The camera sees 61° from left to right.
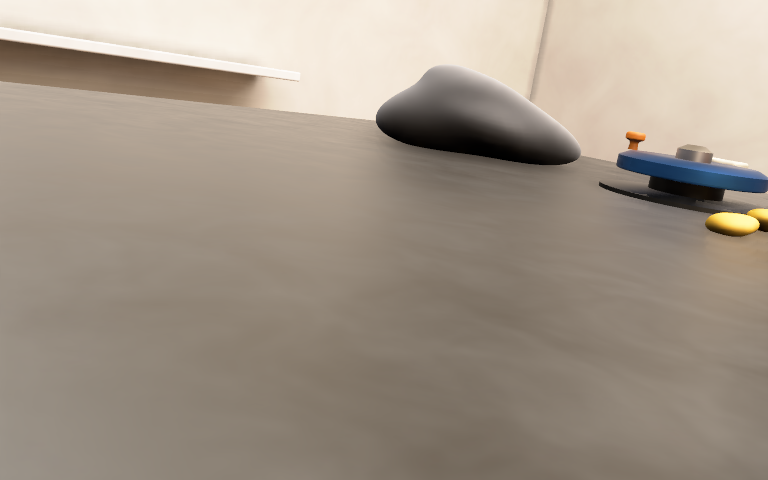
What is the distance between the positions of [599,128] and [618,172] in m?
2.12

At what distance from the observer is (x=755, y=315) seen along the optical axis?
317 millimetres

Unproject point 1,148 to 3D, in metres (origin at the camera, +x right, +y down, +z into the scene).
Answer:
(-0.264, -0.063, 0.453)

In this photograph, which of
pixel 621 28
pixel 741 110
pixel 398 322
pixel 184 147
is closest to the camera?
pixel 398 322

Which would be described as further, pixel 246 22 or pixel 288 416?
pixel 246 22

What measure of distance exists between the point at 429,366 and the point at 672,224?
0.45 meters

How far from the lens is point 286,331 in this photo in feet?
0.69

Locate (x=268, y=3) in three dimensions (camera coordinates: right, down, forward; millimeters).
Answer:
(-405, -830, 2301)

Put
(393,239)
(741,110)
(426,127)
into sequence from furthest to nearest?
(741,110) → (426,127) → (393,239)

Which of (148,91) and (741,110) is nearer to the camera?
(148,91)

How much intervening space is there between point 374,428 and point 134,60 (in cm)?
215.0

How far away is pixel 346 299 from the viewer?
250mm

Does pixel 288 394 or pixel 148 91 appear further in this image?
pixel 148 91

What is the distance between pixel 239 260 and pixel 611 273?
202 millimetres

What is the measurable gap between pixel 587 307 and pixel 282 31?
7.432 feet

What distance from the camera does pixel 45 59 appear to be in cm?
190.8

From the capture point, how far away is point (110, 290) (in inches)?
8.78

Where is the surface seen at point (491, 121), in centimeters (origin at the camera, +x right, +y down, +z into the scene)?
(14.3, -15.7, 86.9)

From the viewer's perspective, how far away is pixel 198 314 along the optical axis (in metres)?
0.21

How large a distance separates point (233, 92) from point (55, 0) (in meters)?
0.62

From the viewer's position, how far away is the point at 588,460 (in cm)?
16.0

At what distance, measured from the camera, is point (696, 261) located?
0.43 m

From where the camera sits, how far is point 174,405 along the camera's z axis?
0.16 metres
